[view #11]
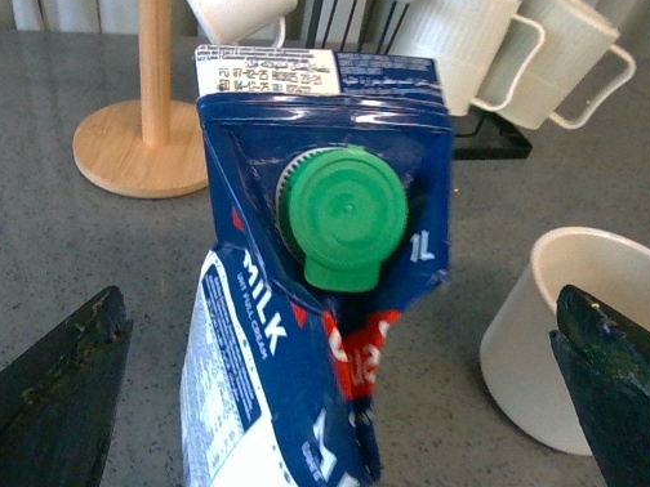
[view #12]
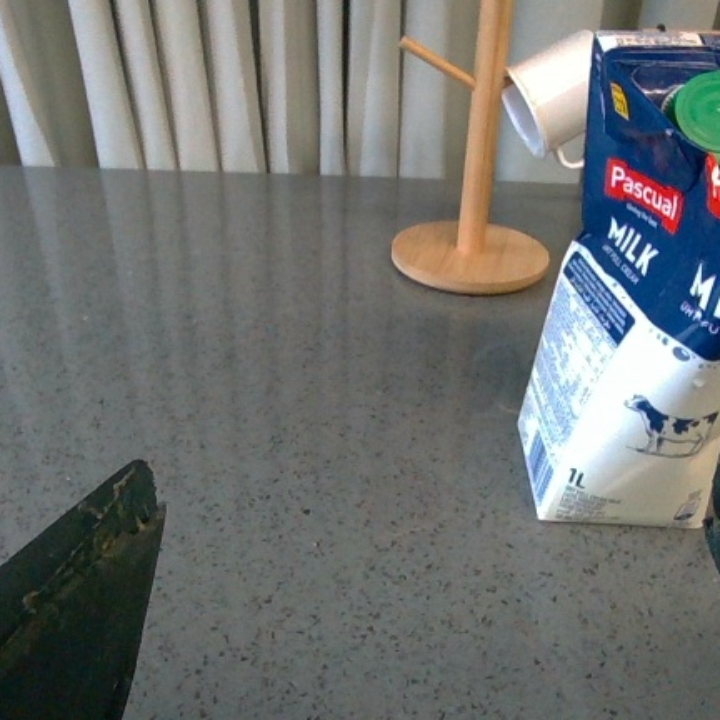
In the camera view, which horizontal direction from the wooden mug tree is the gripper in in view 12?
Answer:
left
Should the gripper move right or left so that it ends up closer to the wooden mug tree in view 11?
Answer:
left
